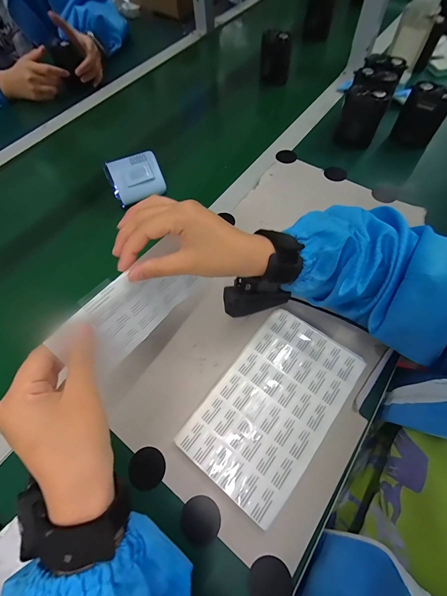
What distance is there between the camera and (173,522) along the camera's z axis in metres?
0.267

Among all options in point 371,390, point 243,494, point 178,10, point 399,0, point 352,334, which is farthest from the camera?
point 178,10

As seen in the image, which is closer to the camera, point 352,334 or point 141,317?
point 141,317

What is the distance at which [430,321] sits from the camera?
24.3 cm

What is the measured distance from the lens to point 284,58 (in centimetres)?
61.6

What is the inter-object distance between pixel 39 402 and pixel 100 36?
3.132ft

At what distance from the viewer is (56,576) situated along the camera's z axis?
0.160 m

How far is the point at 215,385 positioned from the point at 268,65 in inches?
28.17

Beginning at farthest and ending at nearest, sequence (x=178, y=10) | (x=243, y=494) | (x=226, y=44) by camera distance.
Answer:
(x=226, y=44)
(x=178, y=10)
(x=243, y=494)

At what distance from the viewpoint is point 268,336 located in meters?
0.340

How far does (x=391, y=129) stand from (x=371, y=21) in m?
0.253

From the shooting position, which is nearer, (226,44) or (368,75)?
(368,75)

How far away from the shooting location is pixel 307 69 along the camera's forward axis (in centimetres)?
80.8

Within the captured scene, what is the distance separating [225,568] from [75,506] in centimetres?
17.0

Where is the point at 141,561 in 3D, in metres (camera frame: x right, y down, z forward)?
(-0.056, 0.179, 0.191)

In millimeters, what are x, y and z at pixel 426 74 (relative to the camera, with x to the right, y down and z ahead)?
(501, -550, 693)

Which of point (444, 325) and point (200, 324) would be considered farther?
point (200, 324)

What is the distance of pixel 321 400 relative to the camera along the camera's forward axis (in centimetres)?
30.5

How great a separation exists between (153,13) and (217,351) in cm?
108.4

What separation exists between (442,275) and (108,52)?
38.11 inches

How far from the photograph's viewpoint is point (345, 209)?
315mm

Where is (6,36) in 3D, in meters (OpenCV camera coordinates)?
(-0.614, -0.742, 0.797)

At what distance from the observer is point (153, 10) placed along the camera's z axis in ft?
2.798
